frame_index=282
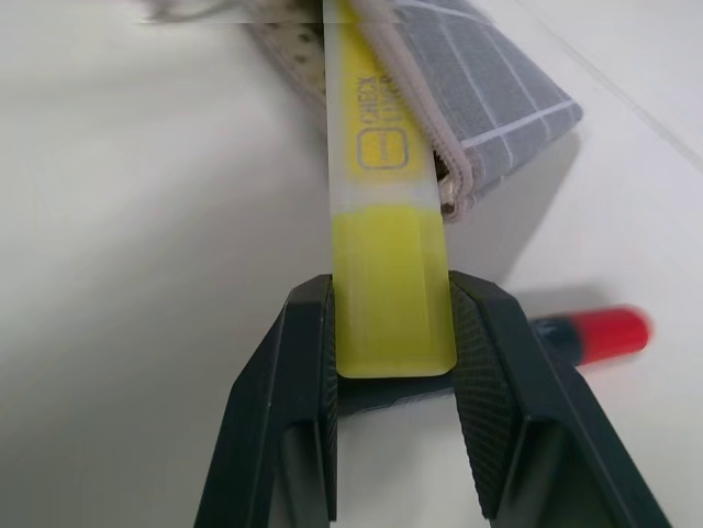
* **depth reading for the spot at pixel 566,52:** 256 mm.
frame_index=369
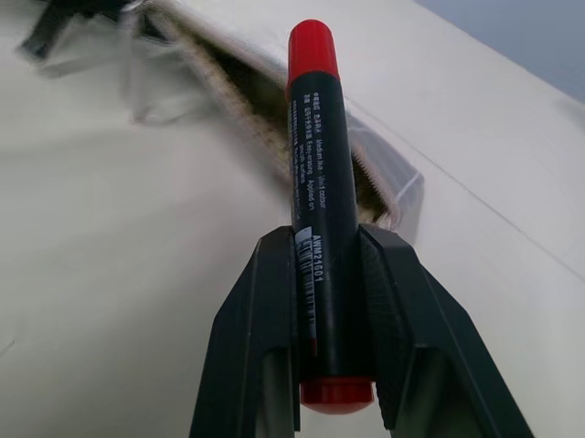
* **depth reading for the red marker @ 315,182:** 94 mm.
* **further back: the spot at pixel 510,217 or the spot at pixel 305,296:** The spot at pixel 510,217.
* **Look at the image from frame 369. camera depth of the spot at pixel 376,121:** 340 mm.
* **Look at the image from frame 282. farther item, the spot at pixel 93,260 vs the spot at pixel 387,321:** The spot at pixel 93,260.
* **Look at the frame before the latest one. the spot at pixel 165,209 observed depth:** 140 mm.
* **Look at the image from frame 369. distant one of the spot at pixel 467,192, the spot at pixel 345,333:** The spot at pixel 467,192.
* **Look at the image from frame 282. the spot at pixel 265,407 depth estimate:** 61 mm.
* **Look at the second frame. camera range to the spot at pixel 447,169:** 321 mm.
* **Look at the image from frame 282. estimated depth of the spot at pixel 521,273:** 162 mm.
